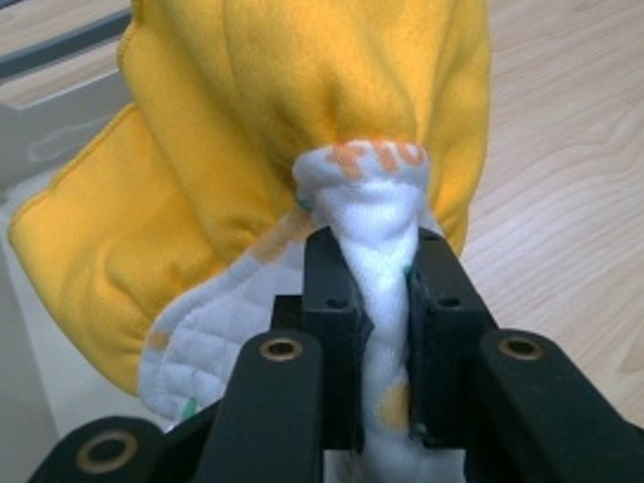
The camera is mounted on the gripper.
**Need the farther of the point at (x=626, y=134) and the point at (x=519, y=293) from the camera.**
the point at (x=626, y=134)

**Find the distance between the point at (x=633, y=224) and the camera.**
33.1 cm

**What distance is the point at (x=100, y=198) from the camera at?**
17.0 cm

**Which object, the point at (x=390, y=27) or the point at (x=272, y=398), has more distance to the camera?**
the point at (x=390, y=27)

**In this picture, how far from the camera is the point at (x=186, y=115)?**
13.2 cm

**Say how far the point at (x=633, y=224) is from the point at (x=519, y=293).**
9.3 cm

